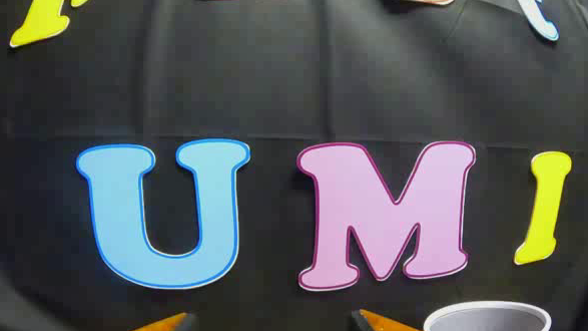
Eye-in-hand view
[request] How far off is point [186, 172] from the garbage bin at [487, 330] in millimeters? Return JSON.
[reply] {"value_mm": 658}
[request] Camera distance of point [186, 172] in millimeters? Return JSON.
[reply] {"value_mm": 498}
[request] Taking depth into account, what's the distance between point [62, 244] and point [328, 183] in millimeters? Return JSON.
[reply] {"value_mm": 508}
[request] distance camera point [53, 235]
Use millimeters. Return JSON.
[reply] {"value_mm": 465}
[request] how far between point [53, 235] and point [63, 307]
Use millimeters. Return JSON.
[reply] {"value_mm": 182}
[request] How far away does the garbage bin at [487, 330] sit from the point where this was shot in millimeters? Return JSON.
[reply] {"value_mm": 459}
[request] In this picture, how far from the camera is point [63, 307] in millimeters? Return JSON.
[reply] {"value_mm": 466}
